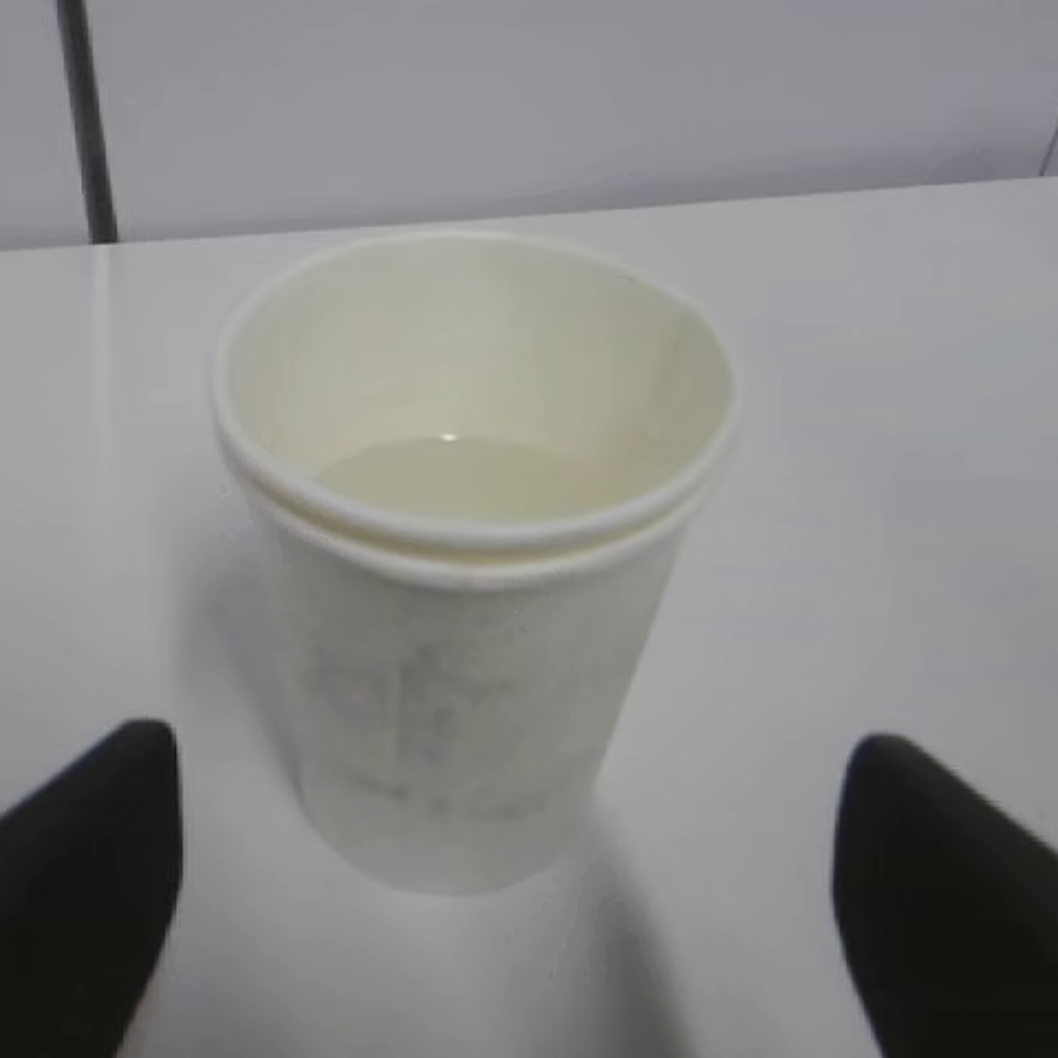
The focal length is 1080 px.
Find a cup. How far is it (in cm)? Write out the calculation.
Location: (479, 428)
Opposite edges: (307, 811), (535, 243)
Size in pixels = sqrt((535 - 307)**2 + (811 - 243)**2) = 612 px
Physical size ~ 9.8 cm
Depth = focal length * physical size / size in pixels = 1080 * 9.8 / 612 = 17.3 cm
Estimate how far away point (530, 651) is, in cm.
12.8
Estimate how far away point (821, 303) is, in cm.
35.6
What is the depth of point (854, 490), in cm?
27.2
